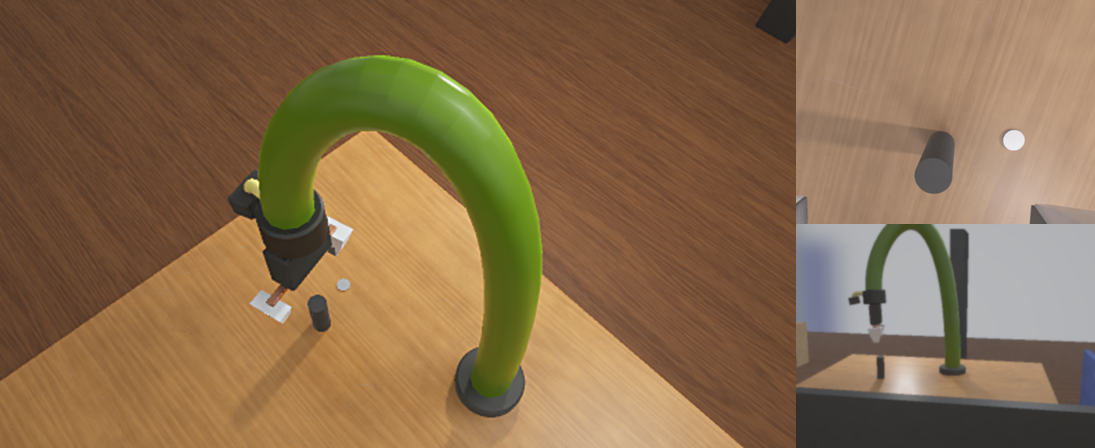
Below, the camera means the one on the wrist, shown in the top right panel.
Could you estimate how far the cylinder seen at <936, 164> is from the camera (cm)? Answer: 16.7 centimeters.
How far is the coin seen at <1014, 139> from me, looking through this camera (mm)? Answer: 230 millimeters.
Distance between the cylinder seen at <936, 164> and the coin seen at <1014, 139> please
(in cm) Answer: 9.2 centimeters.
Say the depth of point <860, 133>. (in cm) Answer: 24.0 centimeters.
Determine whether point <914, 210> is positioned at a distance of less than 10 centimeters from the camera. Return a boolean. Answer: False
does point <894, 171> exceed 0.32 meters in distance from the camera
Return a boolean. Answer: False
